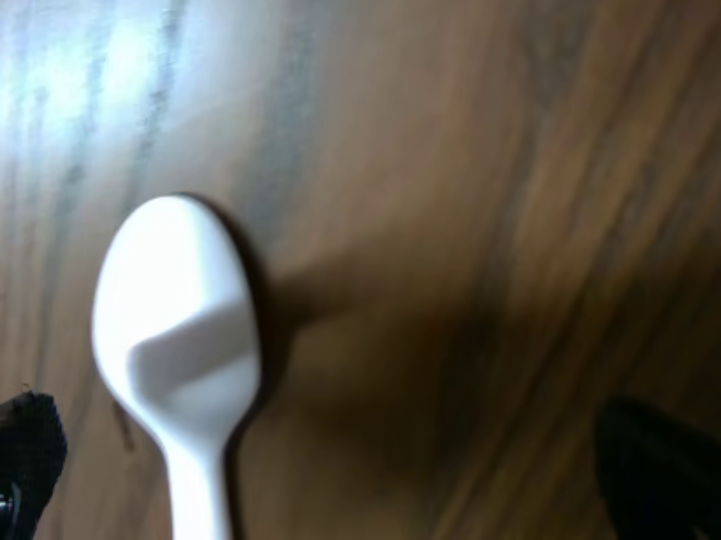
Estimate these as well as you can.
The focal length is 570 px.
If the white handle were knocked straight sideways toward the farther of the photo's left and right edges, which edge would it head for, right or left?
right
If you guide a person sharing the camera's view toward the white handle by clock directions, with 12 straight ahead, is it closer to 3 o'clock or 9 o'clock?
9 o'clock
